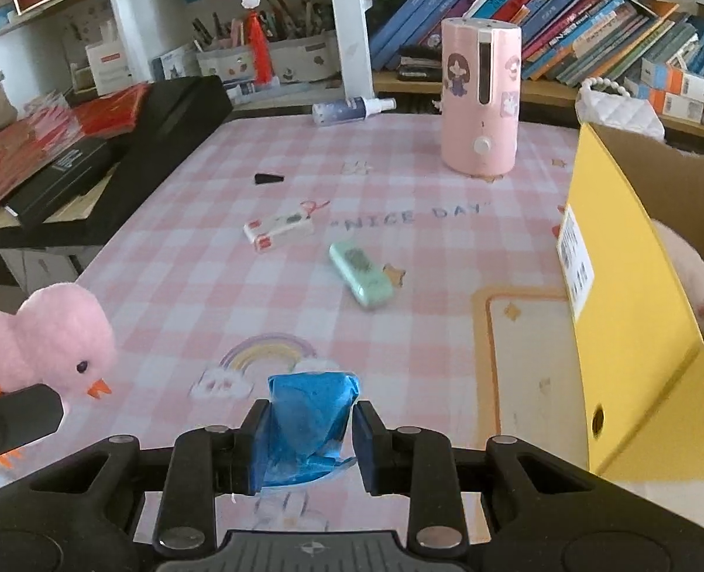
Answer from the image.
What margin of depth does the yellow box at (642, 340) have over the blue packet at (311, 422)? 4.5 centimeters
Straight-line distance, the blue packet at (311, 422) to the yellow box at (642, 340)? 15.7 centimeters
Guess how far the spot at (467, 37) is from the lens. 35.5 centimeters
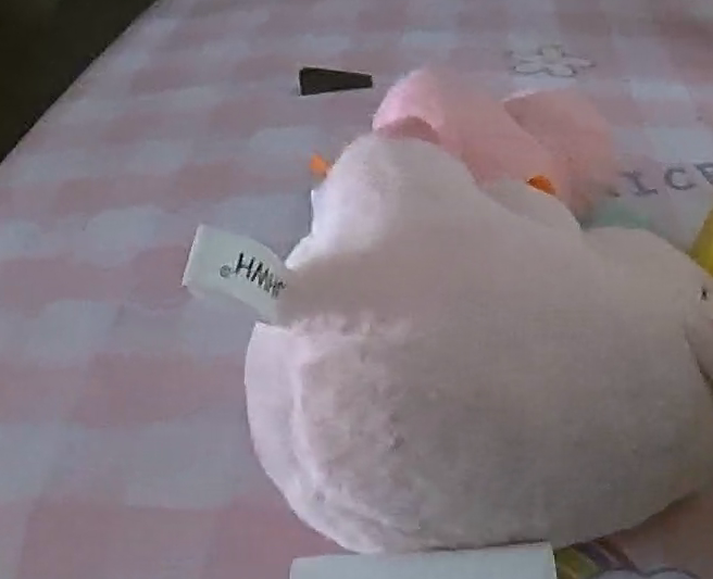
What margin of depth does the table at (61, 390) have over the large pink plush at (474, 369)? 9.6 centimeters
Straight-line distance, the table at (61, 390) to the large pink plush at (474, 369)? 14.5 centimeters
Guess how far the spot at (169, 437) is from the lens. 21.1 centimeters
